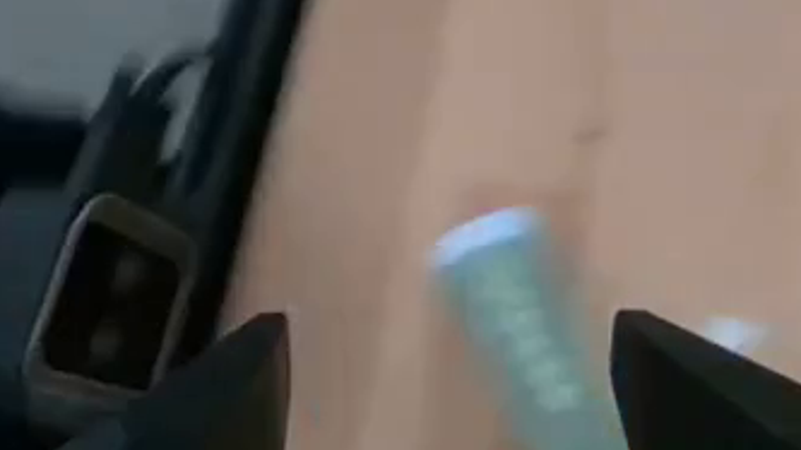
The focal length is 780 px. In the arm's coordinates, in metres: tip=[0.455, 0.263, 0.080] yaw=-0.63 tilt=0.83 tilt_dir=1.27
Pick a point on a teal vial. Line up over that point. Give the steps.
Teal vial: pixel (530, 362)
Where the gripper would land: (556, 430)
Offset right in the image ~ -0.005 m
Offset up in the image ~ 0.016 m
Image right, in the arm's axes = (cos(yaw), sin(yaw)) = (cos(-0.63), sin(-0.63)) = (0.808, -0.589)
Image up, in the arm's axes = (-sin(yaw), cos(yaw)) = (0.589, 0.808)
Move = offset right * image right + offset up * image up = -0.005 * (0.808, -0.589) + 0.016 * (0.589, 0.808) = (0.005, 0.016) m
Goal = tip + move = (0.455, 0.263) + (0.005, 0.016) = (0.460, 0.279) m
Distance to move = sqrt(0.005**2 + 0.016**2) = 0.017 m
Lined up to begin with (within 0.02 m)? 0.017 < 0.02, so yes
